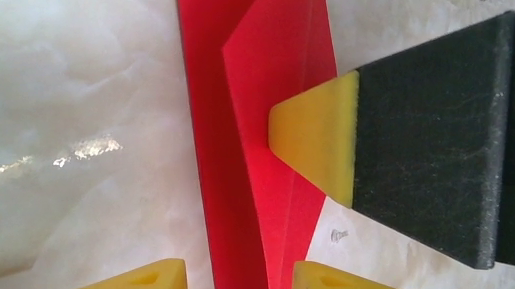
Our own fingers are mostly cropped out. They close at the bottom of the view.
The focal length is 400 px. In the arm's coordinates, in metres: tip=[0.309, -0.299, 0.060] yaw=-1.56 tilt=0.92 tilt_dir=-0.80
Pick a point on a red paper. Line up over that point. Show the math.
Red paper: at (260, 59)
Going straight down, the gripper lands at: (142, 254)
Gap right in the image ≈ 0.035 m
Gap up in the image ≈ 0.069 m
Image right, in the arm's axes = (cos(yaw), sin(yaw)) = (cos(-1.56), sin(-1.56)) = (0.011, -1.000)
Image up, in the arm's axes = (-sin(yaw), cos(yaw)) = (1.000, 0.011)
Move = gap right × image right + gap up × image up = 0.035 × (0.011, -1.000) + 0.069 × (1.000, 0.011) = (0.069, -0.034) m
Target = tip + move = (0.309, -0.299) + (0.069, -0.034) = (0.378, -0.333) m
Distance to move = √(0.069² + (-0.034)²) = 0.077 m
Lined up already (within 0.02 m)? 0.077 ≥ 0.02, so no
